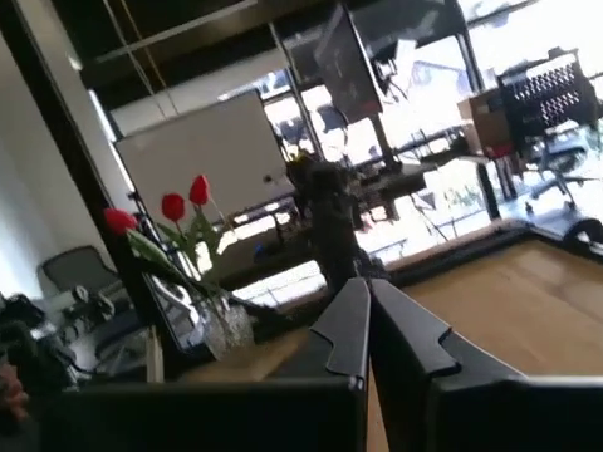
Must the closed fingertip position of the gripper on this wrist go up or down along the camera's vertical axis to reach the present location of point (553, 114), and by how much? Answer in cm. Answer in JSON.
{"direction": "up", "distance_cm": 65.0}

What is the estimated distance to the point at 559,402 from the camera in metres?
0.033

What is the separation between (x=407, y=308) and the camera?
0.271ft

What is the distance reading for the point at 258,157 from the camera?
11.081 feet

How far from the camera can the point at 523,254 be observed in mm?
699

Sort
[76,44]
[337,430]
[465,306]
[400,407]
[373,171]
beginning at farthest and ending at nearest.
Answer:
[76,44] > [373,171] > [465,306] > [400,407] > [337,430]

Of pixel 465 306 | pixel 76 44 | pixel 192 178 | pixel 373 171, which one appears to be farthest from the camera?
pixel 76 44

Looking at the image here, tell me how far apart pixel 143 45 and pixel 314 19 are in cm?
151.9

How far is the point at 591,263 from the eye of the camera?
1.890ft

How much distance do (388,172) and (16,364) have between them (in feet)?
3.401

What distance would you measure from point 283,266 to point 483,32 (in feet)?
11.376

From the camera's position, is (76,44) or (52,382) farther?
(76,44)

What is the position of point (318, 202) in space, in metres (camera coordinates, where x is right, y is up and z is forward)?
(0.027, 0.034, 0.605)

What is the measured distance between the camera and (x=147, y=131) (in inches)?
132.69

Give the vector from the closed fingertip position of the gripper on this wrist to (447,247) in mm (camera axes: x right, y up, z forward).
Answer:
(288, -27, 725)

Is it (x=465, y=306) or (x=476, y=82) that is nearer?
(x=465, y=306)

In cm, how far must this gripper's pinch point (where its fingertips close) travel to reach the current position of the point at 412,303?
2.2

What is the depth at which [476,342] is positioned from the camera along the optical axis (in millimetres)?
511

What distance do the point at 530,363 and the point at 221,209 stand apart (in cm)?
309.7

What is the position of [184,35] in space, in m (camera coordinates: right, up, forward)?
(-1.023, 1.673, 3.672)

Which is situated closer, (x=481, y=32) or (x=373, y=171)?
(x=373, y=171)

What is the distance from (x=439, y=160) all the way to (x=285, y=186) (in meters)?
1.284

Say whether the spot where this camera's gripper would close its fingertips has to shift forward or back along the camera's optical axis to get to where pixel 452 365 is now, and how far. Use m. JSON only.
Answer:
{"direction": "back", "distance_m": 0.048}

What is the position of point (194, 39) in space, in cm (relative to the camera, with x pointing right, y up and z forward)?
(-93.8, 164.5, 367.9)

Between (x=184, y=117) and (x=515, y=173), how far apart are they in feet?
9.322

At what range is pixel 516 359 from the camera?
445 mm

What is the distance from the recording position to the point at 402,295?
0.090 m
